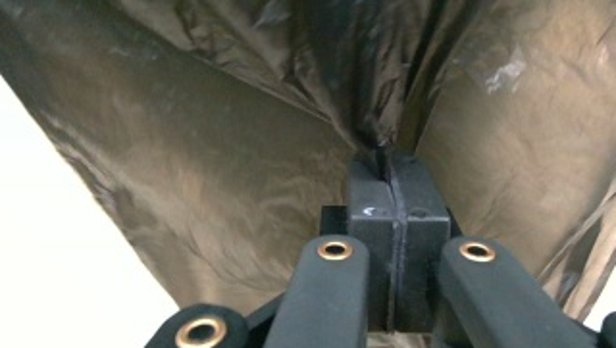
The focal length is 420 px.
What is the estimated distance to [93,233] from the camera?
0.866ft

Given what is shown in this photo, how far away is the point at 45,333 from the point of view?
0.755 ft

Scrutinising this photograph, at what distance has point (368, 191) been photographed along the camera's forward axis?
3.58 inches

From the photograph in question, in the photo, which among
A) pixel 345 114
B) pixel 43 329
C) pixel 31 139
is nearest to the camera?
pixel 345 114

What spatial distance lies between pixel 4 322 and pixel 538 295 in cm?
27.1

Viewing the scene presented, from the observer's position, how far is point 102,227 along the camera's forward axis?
0.266 m

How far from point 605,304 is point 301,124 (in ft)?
0.555

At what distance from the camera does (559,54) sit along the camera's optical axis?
6.13 inches

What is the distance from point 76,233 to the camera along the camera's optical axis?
26.6 cm

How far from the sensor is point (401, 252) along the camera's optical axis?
0.080m

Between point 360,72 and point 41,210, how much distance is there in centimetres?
26.3

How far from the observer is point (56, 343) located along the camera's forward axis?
0.226 m

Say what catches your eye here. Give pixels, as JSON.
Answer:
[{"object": "film", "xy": [384, 66]}]

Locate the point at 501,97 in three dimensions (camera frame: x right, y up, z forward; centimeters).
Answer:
(7.7, 3.1, 16.0)

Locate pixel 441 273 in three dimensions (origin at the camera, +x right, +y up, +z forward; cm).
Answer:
(2.3, -1.7, 7.2)

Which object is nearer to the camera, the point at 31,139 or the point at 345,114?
the point at 345,114

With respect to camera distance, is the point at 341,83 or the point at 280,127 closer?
the point at 341,83

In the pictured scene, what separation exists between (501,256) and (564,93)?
0.123 metres
